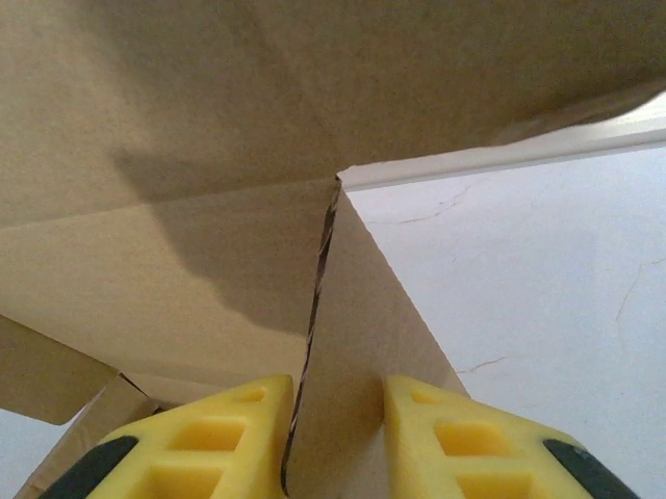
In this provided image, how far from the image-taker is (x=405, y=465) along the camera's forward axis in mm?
65

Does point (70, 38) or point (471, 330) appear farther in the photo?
point (471, 330)

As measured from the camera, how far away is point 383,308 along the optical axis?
101 mm

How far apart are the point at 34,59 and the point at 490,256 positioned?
310 mm

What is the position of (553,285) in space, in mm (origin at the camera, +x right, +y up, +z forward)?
(154, -25, 281)

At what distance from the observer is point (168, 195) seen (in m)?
0.103

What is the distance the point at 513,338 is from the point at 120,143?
252 mm

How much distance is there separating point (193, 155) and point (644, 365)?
0.255m

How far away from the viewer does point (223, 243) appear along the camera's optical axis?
0.116m

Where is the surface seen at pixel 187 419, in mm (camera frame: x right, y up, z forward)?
(-25, -30, 71)

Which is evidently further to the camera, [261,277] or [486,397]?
[486,397]

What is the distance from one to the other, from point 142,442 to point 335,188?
0.056 m

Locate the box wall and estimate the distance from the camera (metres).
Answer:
[177,219], 0.112 metres

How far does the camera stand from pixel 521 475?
5.7cm

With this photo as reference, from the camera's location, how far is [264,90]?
6.9 cm

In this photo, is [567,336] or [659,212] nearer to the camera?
[567,336]

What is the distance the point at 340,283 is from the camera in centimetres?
8.6

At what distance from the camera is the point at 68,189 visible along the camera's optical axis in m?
0.113
